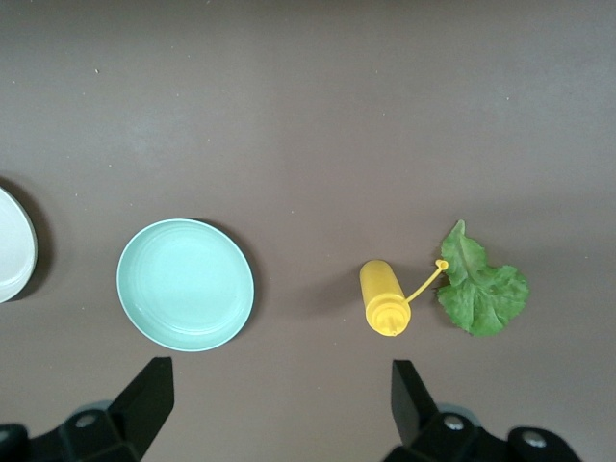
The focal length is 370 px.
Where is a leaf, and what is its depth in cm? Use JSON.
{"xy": [484, 295], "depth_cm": 51.9}
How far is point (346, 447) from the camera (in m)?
0.593
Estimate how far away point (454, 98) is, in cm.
47.7
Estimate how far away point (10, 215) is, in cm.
53.4
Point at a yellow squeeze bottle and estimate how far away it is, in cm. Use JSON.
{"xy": [388, 307], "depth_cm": 38.6}
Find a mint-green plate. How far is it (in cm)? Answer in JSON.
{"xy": [185, 276], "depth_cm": 54.2}
